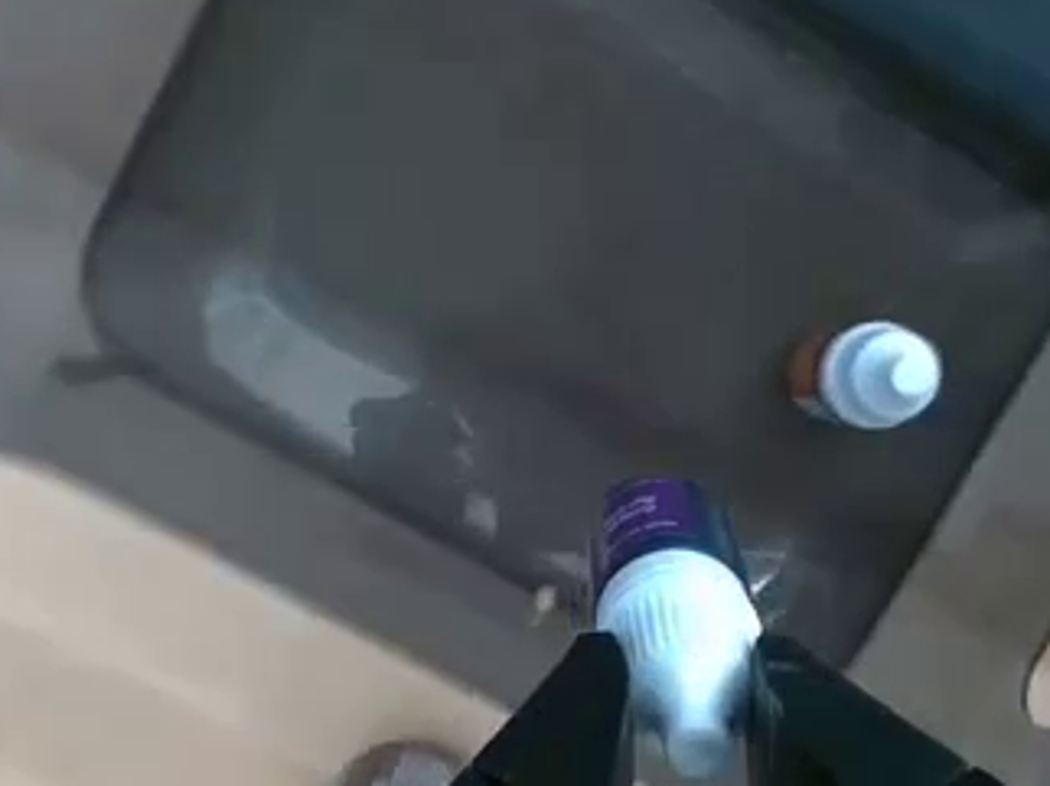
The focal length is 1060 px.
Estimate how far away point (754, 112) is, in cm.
20.5
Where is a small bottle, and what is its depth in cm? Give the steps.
Pixel: (862, 373)
Opposite edges: (852, 326), (878, 427)
Size in the image = sqrt((878 - 852)^2 + (427 - 326)^2) = 104 px
Physical size: about 1.8 cm
Distance = focal length * physical size / size in the image = 1060 * 1.8 / 104 = 18.3 cm
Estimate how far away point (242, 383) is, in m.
0.21
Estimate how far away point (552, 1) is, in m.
0.20
